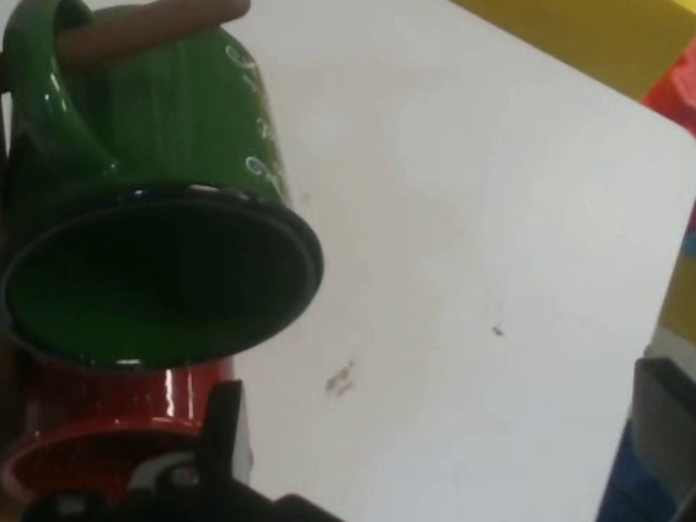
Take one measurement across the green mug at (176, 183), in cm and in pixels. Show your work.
Actual span ~ 7.1 cm
Edges: (8, 174), (286, 190)
Span in pixels = sqrt((286 - 8)**2 + (190 - 174)**2) = 278 px
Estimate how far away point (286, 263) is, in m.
0.247
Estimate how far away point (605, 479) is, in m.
0.490
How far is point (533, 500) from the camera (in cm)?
47.5
